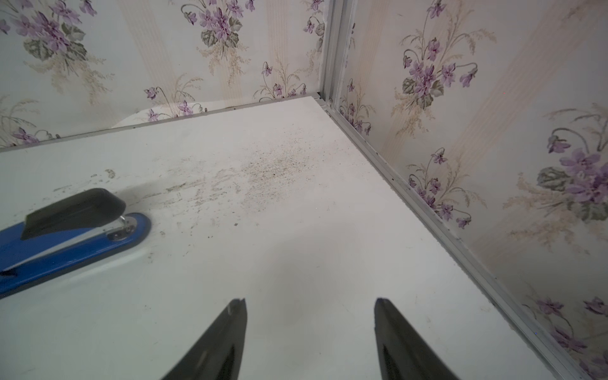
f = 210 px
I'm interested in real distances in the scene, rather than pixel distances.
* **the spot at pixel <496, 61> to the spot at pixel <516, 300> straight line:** 28.3 cm
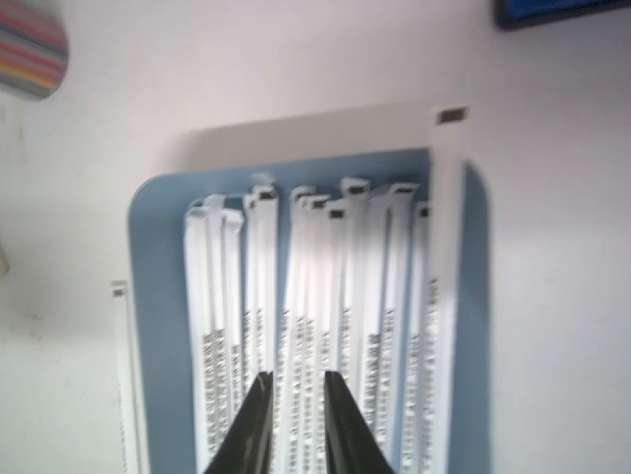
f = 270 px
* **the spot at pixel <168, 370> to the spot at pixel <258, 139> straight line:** 15.4 cm
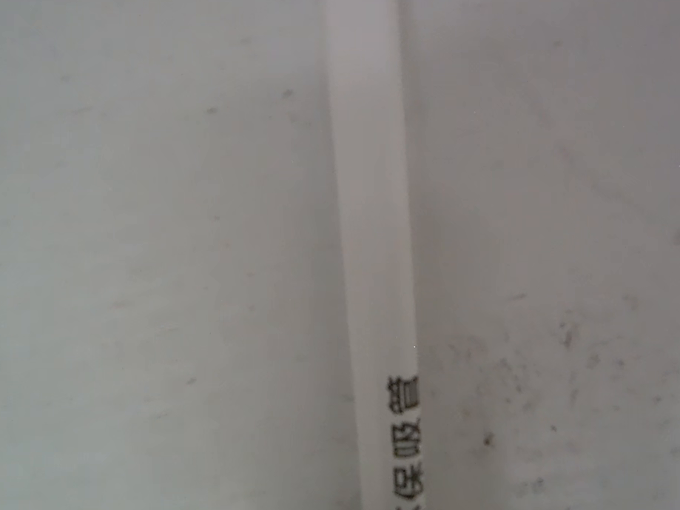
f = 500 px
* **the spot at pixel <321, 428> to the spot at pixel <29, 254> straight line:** 5.5 cm
